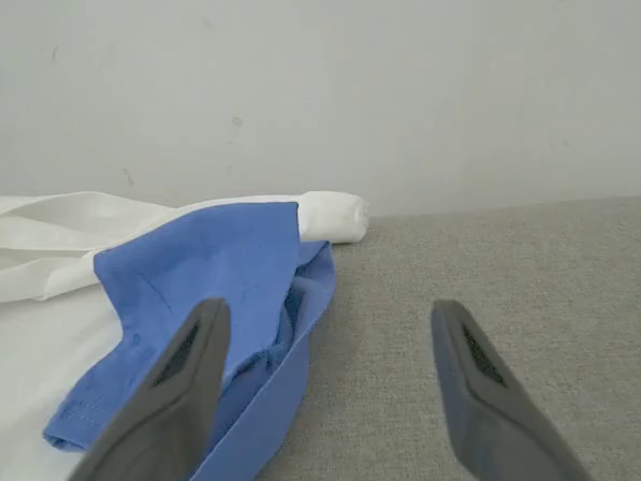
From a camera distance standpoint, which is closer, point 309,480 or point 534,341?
point 309,480

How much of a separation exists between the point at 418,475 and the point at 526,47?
15.50 inches

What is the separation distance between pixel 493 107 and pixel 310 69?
6.80 inches

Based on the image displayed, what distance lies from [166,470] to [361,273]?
0.260 m

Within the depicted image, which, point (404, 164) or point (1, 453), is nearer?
point (1, 453)

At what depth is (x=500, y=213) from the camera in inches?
15.53

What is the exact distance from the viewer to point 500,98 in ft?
1.602

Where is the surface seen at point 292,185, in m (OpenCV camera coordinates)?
(-0.029, -0.056, 0.547)

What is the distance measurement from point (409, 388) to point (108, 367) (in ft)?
0.465

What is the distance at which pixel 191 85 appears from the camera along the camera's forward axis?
19.44 inches

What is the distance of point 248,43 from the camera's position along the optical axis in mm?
470

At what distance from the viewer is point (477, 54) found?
46.7 centimetres

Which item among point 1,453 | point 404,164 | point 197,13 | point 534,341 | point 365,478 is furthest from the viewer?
point 404,164

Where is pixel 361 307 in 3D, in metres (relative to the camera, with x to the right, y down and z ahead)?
(0.023, 0.038, 0.299)

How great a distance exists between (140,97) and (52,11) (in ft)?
0.324

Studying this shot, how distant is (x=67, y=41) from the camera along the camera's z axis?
1.563 feet

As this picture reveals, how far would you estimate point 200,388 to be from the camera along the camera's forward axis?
0.087 metres

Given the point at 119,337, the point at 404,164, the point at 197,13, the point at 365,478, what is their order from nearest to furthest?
the point at 365,478, the point at 119,337, the point at 197,13, the point at 404,164

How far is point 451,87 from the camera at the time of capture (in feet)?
1.589

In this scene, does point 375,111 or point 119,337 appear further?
point 375,111

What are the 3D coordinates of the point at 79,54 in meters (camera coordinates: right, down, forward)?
(-0.217, -0.168, 0.483)

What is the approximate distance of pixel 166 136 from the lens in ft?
1.719

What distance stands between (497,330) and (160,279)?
178mm
